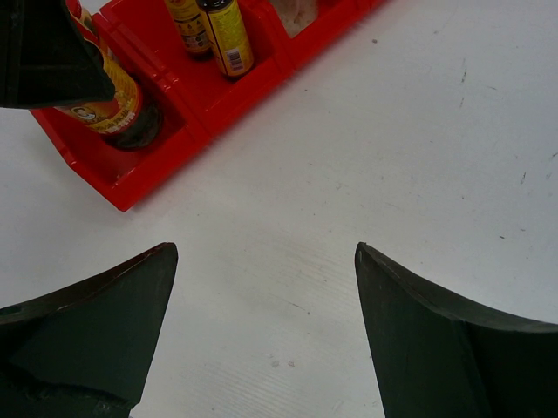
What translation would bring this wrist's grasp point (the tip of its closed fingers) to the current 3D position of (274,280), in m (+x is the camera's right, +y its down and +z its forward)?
(0.001, 0.049, 0.188)

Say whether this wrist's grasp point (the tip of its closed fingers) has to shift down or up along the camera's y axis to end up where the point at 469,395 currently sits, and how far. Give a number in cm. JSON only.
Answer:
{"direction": "down", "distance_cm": 1.9}

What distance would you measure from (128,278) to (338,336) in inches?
9.96

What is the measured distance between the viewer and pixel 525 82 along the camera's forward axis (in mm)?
377

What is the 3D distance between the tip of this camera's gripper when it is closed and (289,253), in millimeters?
197

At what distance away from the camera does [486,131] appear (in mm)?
364

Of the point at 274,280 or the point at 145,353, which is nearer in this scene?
the point at 145,353

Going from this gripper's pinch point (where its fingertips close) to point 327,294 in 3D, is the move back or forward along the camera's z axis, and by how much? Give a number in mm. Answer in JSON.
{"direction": "forward", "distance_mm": 179}

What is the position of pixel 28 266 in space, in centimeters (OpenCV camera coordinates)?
(-27.4, 5.7, 36.8)

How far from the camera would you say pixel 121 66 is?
374 mm

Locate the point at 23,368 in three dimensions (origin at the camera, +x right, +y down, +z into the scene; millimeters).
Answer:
(-47, 28, 62)

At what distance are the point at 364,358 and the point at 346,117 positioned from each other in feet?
0.83

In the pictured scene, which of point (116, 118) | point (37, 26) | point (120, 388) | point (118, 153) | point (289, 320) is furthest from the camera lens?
point (118, 153)

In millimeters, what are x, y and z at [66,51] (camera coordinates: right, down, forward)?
(-129, -99, 205)

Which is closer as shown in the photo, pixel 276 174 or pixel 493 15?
pixel 276 174

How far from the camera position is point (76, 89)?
222 mm

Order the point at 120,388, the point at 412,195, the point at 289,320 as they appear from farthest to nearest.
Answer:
the point at 412,195
the point at 289,320
the point at 120,388

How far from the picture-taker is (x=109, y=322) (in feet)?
0.30

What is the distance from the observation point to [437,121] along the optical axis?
1.224 feet

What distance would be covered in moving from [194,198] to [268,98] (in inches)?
5.75

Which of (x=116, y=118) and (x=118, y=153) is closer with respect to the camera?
(x=116, y=118)

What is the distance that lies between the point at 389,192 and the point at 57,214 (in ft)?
1.21

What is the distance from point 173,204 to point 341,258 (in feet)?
0.62

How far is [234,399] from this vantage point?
308mm

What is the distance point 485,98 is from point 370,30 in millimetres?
158

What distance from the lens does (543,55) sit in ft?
1.26

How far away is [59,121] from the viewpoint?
36.2 centimetres
